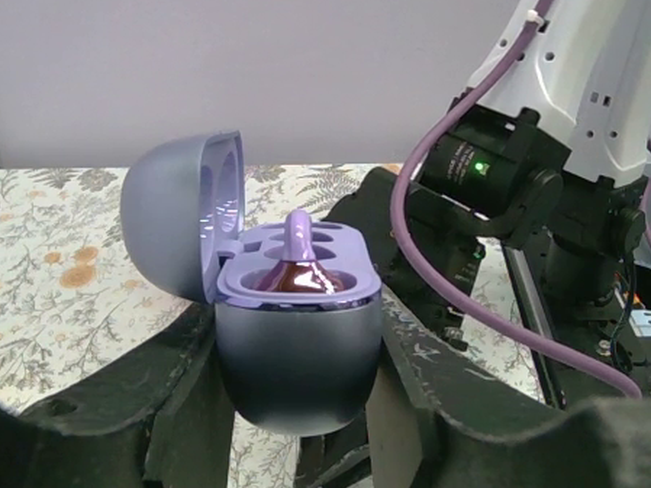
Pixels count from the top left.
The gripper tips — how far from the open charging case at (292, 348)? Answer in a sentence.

I estimate 0.043 m.

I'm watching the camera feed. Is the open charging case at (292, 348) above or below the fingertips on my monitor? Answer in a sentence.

In the picture, the open charging case at (292, 348) is below the fingertips.

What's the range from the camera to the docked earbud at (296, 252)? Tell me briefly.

Approximately 0.118 m.

